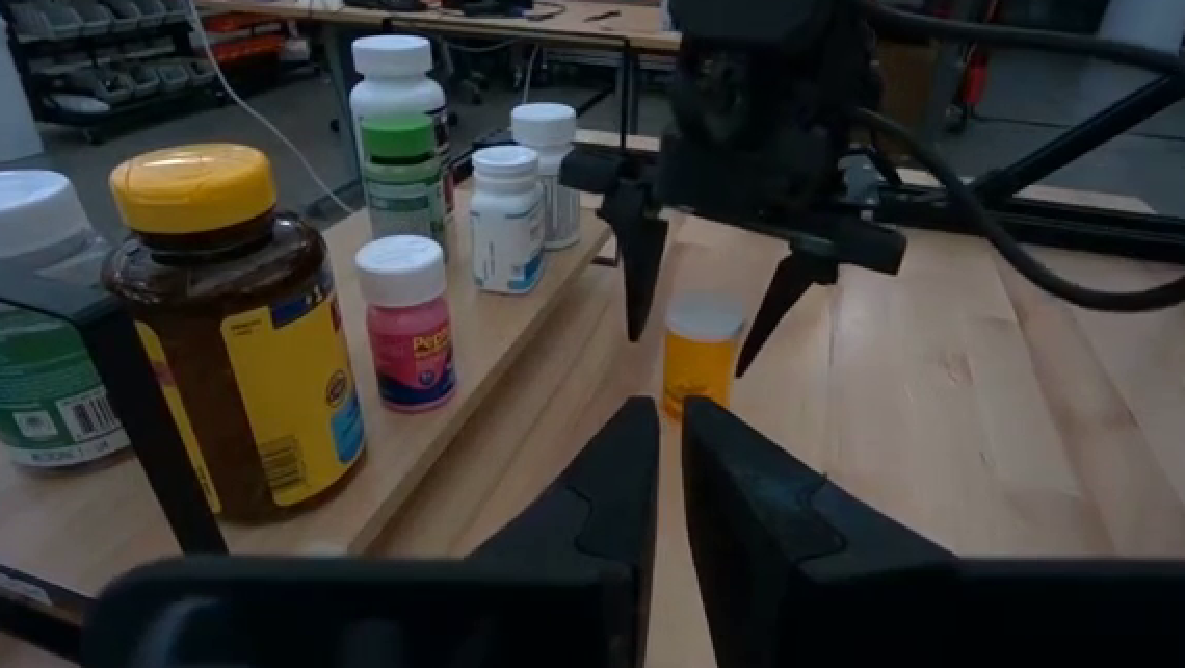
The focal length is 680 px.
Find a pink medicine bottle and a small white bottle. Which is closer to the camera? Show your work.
Pink medicine bottle: pixel (398, 261), depth ≈ 29.3 cm
Small white bottle: pixel (510, 194), depth ≈ 39.8 cm
Comparison: 29.3 < 39.8
Closer to the camera: pink medicine bottle
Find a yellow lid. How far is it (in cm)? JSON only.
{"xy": [190, 188], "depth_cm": 20.8}
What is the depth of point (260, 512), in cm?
26.2
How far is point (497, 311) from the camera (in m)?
0.414
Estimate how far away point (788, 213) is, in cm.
29.7
